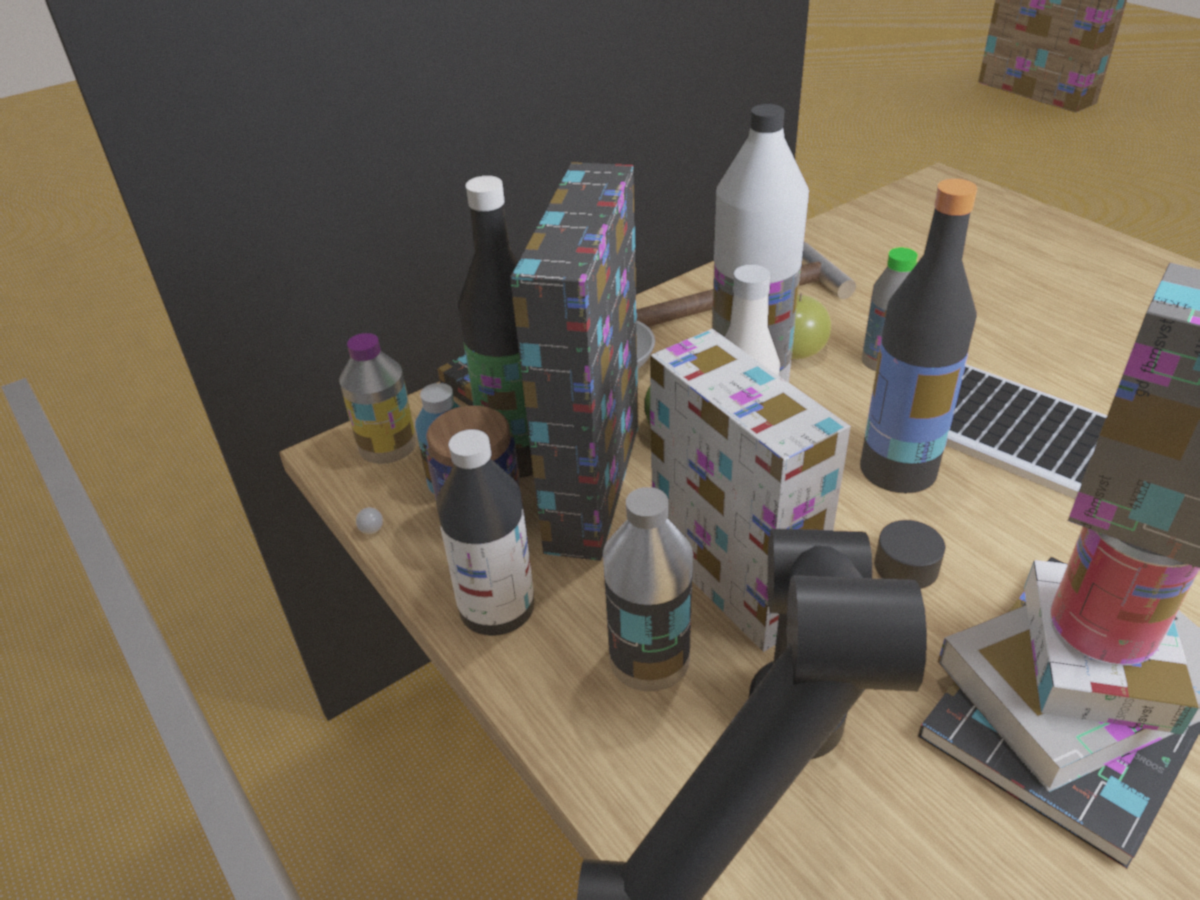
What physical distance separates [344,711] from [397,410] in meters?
0.992

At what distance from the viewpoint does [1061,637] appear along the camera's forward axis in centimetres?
70.4

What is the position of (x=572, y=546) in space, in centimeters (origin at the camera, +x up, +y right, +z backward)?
(-8.8, -2.5, -88.5)

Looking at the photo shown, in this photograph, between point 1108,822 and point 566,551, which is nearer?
point 1108,822

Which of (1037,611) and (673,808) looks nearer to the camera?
(673,808)

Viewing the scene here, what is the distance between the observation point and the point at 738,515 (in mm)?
750

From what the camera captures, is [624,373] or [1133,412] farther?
[624,373]

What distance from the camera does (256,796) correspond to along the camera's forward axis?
165.7 centimetres

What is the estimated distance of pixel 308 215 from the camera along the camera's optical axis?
49.04 inches

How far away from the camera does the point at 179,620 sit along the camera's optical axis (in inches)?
77.39

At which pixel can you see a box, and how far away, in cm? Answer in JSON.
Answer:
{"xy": [739, 467], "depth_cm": 72.1}

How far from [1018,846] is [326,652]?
1.262 meters

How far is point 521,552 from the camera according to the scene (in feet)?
2.596

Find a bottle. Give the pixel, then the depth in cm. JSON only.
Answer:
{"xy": [761, 228], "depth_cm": 91.7}

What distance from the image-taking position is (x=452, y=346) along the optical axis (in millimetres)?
1499

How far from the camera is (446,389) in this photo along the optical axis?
91.6cm

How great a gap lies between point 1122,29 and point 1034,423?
14.338 feet

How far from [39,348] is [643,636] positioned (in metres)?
2.642

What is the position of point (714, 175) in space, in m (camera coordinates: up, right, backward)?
(0.470, 0.196, -1.657)
